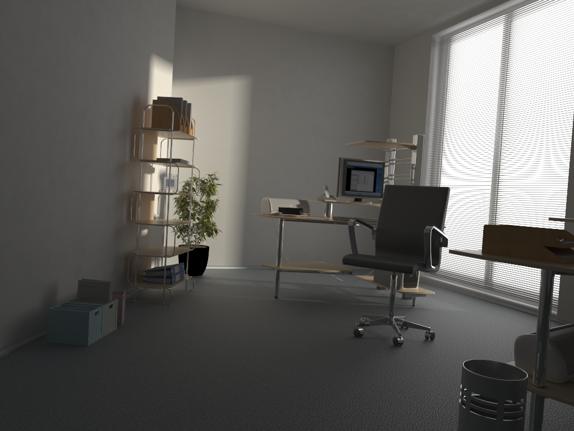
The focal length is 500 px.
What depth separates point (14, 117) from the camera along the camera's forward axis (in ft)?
8.48

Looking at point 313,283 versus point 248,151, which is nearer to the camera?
point 313,283

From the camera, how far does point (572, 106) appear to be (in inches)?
170

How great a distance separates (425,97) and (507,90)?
1.12m

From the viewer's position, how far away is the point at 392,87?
6.67m

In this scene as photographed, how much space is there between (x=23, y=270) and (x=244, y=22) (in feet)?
13.8

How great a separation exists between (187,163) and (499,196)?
123 inches

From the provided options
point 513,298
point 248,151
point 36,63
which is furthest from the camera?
point 248,151

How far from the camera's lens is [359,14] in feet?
18.3

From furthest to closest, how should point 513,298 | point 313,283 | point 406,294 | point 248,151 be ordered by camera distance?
point 248,151 → point 313,283 → point 513,298 → point 406,294

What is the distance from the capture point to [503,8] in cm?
500

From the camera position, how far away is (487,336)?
3.55 meters

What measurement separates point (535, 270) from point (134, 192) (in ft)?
11.8

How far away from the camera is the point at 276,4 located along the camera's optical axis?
5437mm

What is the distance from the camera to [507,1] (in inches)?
191

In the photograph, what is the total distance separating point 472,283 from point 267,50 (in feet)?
11.7

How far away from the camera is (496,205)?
16.2ft

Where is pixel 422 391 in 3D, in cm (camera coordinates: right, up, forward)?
(66, -86, 243)

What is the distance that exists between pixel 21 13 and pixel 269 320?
8.03ft

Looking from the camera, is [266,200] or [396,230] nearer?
[396,230]

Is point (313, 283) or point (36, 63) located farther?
point (313, 283)

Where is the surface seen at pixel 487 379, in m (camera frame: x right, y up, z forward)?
(0.65, -0.53, 1.61)

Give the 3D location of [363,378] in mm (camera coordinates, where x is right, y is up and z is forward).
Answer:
(395, -840, 2564)
